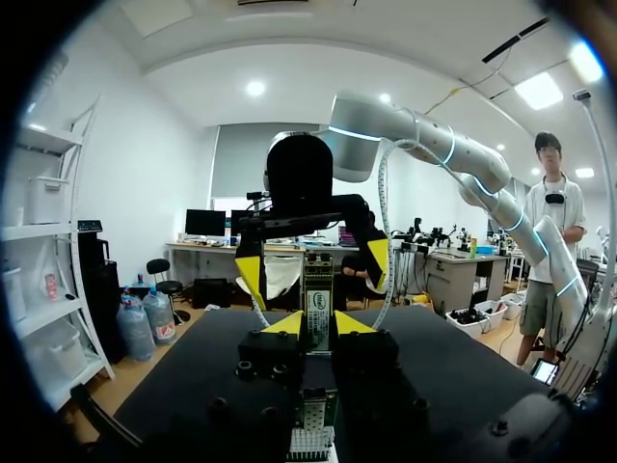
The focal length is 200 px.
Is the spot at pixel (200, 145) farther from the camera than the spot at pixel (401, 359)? yes
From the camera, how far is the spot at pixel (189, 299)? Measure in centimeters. 221
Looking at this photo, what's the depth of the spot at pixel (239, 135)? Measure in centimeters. 283
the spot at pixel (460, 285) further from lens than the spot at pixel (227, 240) no
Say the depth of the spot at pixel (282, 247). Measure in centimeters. 232
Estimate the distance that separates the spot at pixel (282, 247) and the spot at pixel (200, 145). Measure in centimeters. 228
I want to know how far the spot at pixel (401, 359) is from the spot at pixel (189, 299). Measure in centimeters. 272
